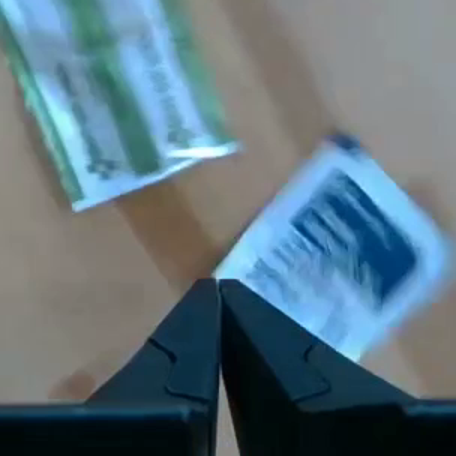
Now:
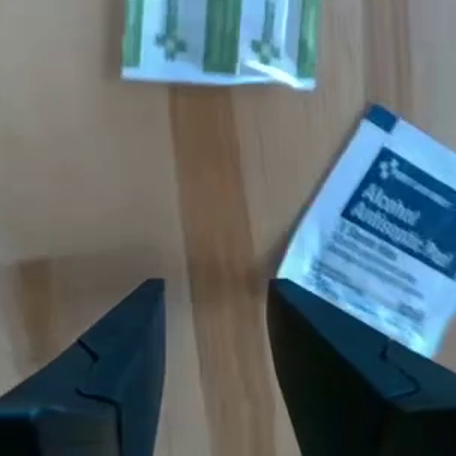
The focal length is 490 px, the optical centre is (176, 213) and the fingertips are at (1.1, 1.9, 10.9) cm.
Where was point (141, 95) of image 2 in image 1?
[96, 215]
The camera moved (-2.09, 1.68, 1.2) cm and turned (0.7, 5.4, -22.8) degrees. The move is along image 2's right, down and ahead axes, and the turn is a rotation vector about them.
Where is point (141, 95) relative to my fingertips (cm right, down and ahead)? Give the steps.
Match in image 1: (96, 215)
Lens distortion: small
Without the rotation = (96, 215) rotated by (-0.7, -5.4, 22.8) degrees = (53, 180)
Shift in x = 53 - 141 = -88 px
Pixels from centre = 53 - 176 = -123 px
Depth = (focal length * move right - pixels from centre * move ahead) / shift = (490 * (-2.09) - (-123) * 1.2) / (-88) = (-1024.1 - (-147.6)) / (-88) = -876.5 / (-88) = 10.0 cm
Right of the camera = (x - centre x) * depth / focal length = (141 - 176) * 10.0 / 490 = -0.7 cm
Down from the camera = (y - centre y) * depth / focal length = (95 - 213) * 10.0 / 490 = -2.4 cm
Offset = (right, down, depth) - fingertips = (-0.7, -2.4, 10.0) - (1.1, 1.9, 10.9) = (-1.8, -4.3, -0.9) cm
Would the fingertips close on that exact spot? no
